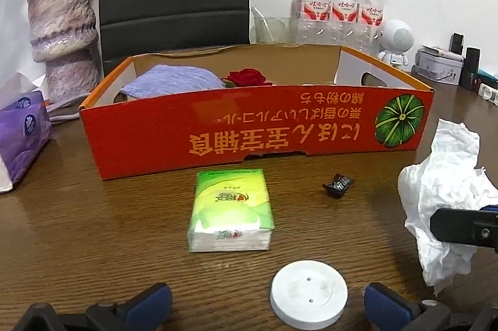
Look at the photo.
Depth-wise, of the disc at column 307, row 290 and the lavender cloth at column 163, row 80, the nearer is the disc.
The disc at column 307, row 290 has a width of 4.1 cm.
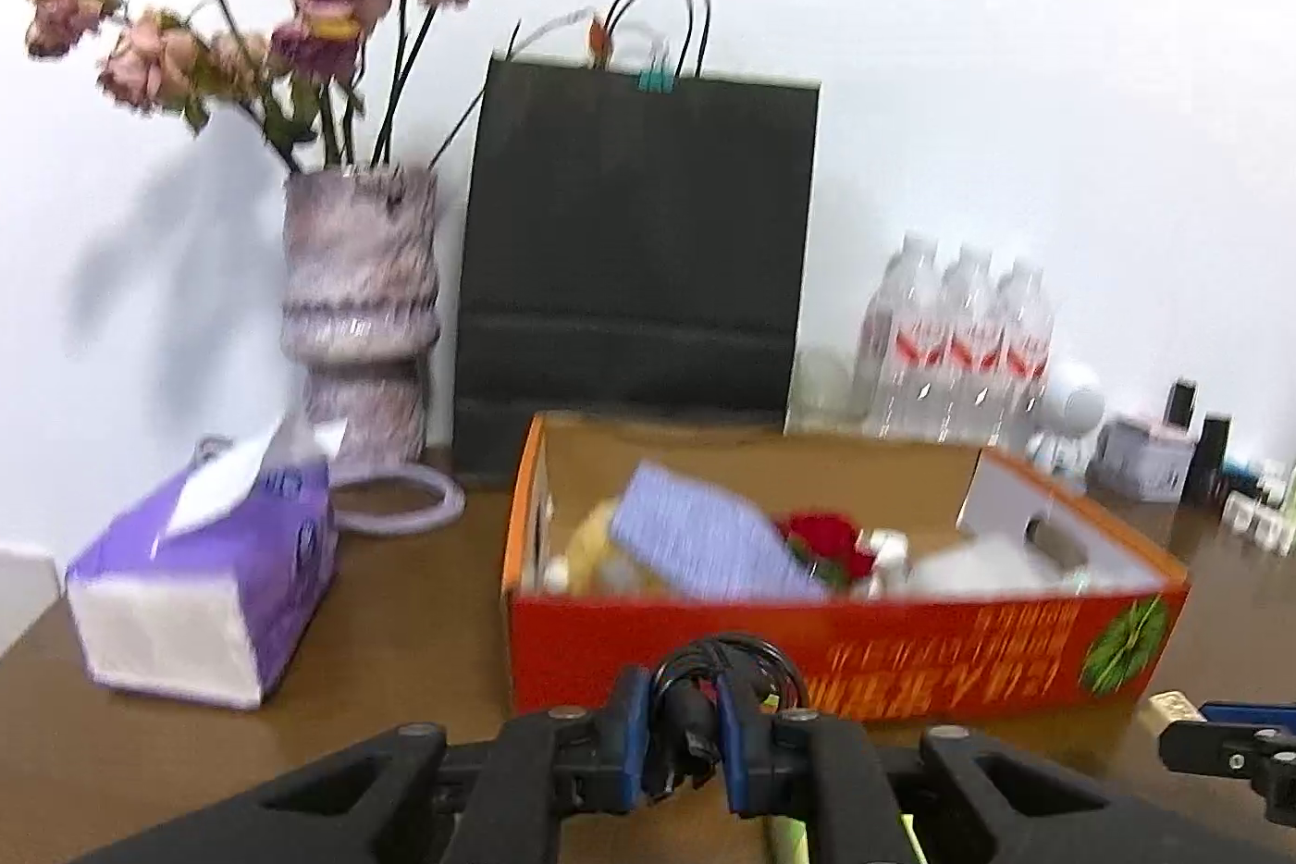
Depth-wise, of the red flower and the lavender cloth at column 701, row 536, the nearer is the lavender cloth.
